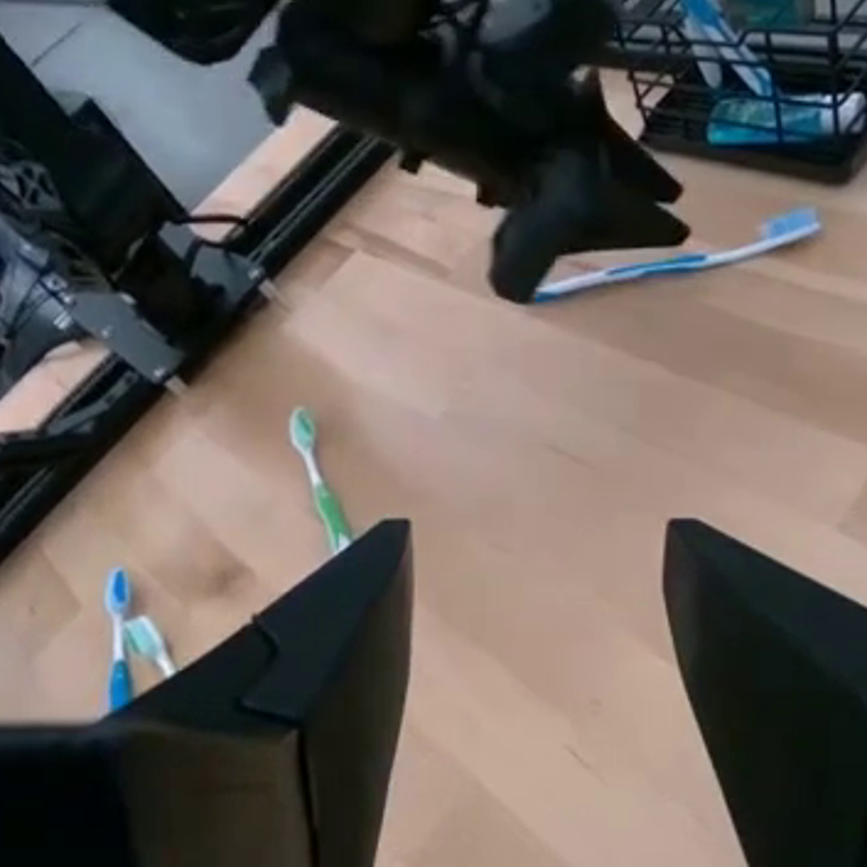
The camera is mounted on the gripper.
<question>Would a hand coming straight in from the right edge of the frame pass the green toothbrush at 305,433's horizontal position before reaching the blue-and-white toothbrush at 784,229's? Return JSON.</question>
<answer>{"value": "no"}</answer>
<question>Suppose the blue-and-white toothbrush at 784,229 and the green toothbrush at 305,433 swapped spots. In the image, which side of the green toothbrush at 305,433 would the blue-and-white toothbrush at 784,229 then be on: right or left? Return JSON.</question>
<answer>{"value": "left"}</answer>
